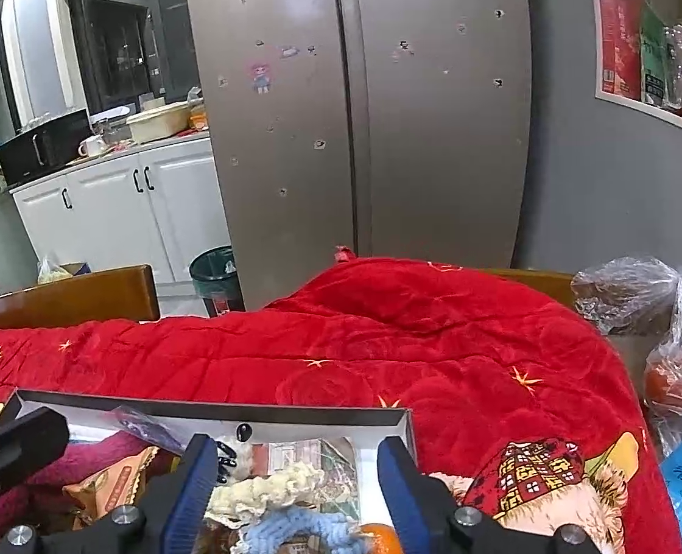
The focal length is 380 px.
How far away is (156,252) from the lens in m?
1.614

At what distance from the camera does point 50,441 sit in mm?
87

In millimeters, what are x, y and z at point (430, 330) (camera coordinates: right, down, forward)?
(73, 42, 297)

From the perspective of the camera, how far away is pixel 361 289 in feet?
1.065

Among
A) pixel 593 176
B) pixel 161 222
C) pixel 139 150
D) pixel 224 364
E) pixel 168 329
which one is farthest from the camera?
pixel 161 222

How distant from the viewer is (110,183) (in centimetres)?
141.1

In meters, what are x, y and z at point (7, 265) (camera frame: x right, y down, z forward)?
(-1.869, -0.172, 1.508)

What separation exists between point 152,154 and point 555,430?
5.253ft

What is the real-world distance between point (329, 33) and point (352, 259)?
76.5cm

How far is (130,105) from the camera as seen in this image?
5.277 feet

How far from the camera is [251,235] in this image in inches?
44.40

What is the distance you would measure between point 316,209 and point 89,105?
1.662 metres

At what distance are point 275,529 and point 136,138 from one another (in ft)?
5.658

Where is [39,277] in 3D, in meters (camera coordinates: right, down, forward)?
(-1.536, -0.069, 1.478)

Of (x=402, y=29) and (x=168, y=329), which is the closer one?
(x=168, y=329)

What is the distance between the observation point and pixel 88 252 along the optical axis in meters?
1.598

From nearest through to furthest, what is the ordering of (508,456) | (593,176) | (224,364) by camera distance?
1. (508,456)
2. (224,364)
3. (593,176)

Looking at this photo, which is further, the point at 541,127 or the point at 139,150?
the point at 139,150

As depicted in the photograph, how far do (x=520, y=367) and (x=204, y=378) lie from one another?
0.825 ft

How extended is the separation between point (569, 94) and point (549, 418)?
35.12 inches

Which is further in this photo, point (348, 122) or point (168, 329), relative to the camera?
point (348, 122)

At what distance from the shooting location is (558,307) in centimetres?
31.3

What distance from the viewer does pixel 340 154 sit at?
0.988 m
